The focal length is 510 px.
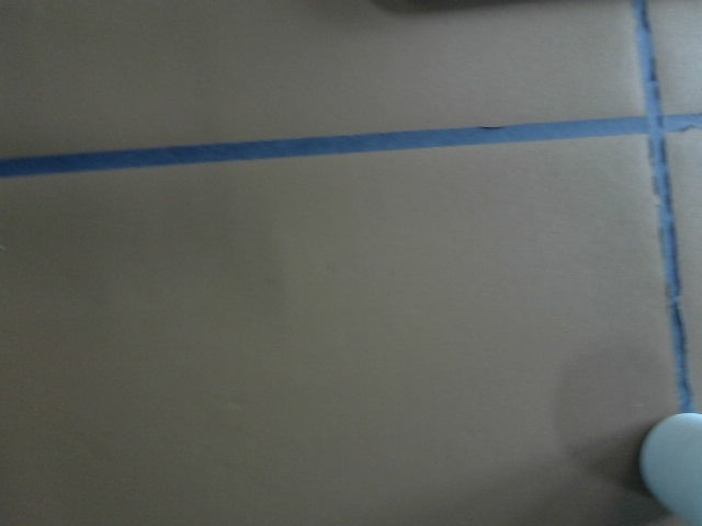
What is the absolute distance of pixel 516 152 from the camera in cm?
29.0

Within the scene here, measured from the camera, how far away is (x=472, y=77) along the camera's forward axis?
288 mm

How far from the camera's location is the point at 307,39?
27.9cm

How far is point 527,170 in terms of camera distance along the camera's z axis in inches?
11.46

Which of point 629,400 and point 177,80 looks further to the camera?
point 629,400

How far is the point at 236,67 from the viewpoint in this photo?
0.28 meters

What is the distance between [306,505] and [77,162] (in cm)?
22.3

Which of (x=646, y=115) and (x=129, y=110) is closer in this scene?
(x=129, y=110)

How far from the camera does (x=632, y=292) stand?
11.71 inches

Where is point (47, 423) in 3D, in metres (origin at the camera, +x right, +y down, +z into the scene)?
(-0.162, 0.084, 0.271)

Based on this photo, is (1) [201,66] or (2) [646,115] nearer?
(1) [201,66]

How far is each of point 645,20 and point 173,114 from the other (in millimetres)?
275

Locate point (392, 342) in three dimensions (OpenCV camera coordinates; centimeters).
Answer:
(2.3, 4.3, 28.6)

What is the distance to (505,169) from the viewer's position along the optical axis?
290 mm

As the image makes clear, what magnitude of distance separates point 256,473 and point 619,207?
0.839 feet

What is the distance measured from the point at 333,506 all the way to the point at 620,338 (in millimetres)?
191

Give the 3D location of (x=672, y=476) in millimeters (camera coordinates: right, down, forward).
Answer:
(169, 111, 266)

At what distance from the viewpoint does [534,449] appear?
29.3 centimetres

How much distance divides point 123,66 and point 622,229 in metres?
0.29

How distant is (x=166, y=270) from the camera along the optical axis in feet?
0.90

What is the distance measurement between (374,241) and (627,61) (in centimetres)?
18.2
